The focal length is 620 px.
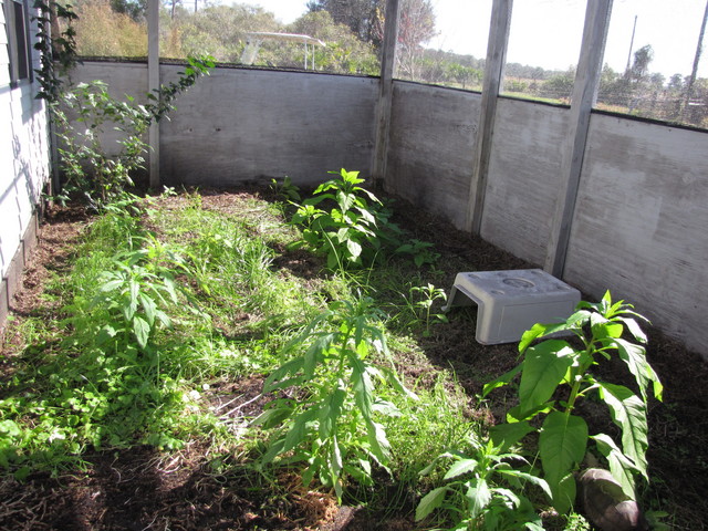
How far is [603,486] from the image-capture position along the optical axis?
92.9 inches

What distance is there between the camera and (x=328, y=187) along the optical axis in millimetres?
4996

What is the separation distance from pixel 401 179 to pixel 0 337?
464cm

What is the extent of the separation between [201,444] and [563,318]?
2.27 meters

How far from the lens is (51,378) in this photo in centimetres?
284

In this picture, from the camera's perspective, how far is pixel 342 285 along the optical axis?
433 cm

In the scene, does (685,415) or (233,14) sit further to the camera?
(233,14)

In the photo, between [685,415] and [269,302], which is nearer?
[685,415]

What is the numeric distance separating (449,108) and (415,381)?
3.43 metres

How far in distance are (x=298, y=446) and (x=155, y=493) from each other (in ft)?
1.84

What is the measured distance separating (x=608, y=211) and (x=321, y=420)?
2875mm

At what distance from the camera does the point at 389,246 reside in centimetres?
525

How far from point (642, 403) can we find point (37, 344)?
289 cm

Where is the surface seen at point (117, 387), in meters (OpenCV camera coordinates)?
(-1.11, 0.58, 2.90)

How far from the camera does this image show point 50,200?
5.35 metres

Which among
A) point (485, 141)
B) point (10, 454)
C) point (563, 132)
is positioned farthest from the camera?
point (485, 141)

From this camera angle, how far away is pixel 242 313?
12.5 ft

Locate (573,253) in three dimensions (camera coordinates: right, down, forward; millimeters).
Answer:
(1609, -85, 4516)

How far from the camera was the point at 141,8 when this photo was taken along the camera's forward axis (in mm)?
6203

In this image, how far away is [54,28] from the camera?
5730mm

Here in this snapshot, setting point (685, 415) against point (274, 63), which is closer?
point (685, 415)

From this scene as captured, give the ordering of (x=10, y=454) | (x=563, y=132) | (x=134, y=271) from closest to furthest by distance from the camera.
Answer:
(x=10, y=454)
(x=134, y=271)
(x=563, y=132)

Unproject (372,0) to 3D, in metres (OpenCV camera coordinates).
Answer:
(0.21, -3.02, 7.02)
